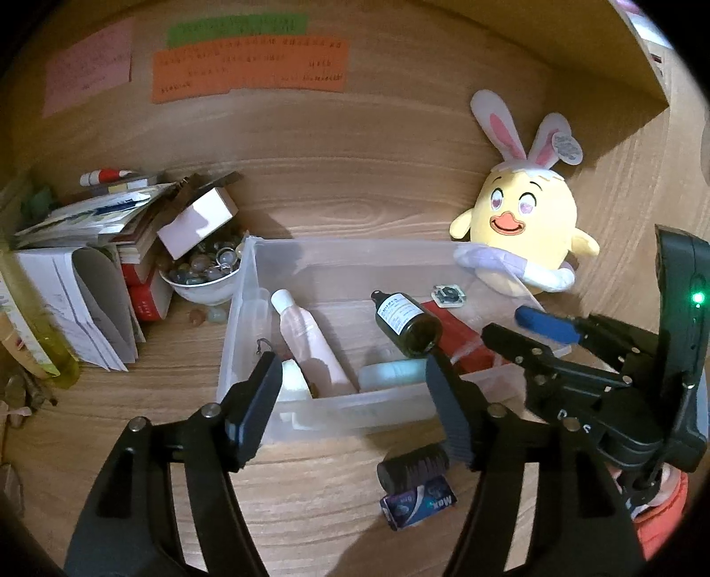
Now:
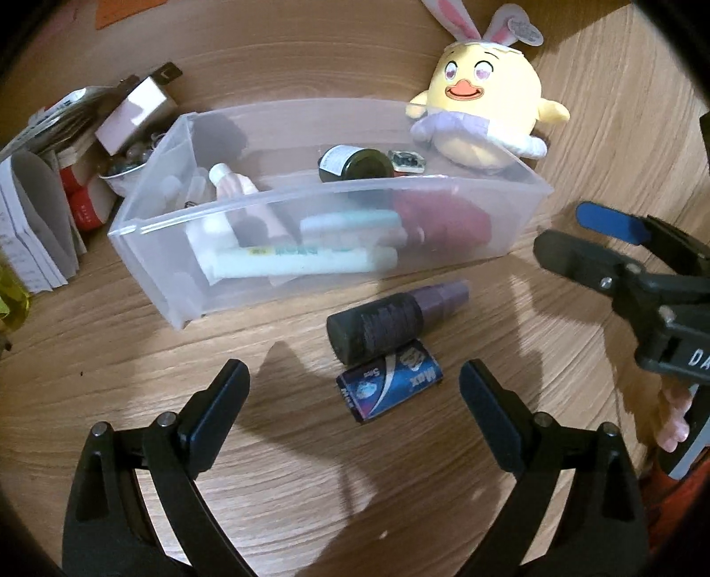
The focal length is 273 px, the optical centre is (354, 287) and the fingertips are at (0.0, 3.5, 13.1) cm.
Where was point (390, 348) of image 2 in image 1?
[422, 484]
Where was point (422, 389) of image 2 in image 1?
[441, 510]
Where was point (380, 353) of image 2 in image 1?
[414, 486]
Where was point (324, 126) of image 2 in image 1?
[378, 257]
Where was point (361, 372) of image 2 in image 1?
[398, 498]
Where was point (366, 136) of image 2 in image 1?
[415, 269]
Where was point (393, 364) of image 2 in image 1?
[422, 493]
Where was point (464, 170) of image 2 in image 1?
[499, 296]
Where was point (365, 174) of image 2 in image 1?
[420, 335]
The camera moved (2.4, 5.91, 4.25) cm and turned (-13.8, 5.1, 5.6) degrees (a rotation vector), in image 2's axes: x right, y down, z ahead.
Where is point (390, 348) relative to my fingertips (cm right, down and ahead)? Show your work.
Same point in image 1: (422, 484)
Lens distortion: too large to triangulate
Depth ≈ 13.0 cm
Right of the camera = (x - centre x) × depth / focal length = (390 - 354) × 13.0 / 273 = 1.7 cm
Down from the camera = (y - centre y) × depth / focal length = (348 - 287) × 13.0 / 273 = 2.9 cm
From the fingertips = (right, down, depth) - fingertips = (1.7, 2.9, 13.0) - (0.0, 3.5, 13.1) = (1.7, -0.6, -0.1) cm
Would closing now pinch that exact spot? yes
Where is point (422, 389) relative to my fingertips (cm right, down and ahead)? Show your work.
Same point in image 1: (441, 510)
Lens distortion: too large to triangulate
Depth ≈ 12.6 cm
Right of the camera ≈ 3.4 cm
Down from the camera ≈ 5.1 cm
From the fingertips = (right, down, depth) - fingertips = (3.4, 5.1, 12.6) - (0.0, 3.5, 13.1) = (3.4, 1.6, -0.5) cm
Would closing now pinch that exact spot? maybe
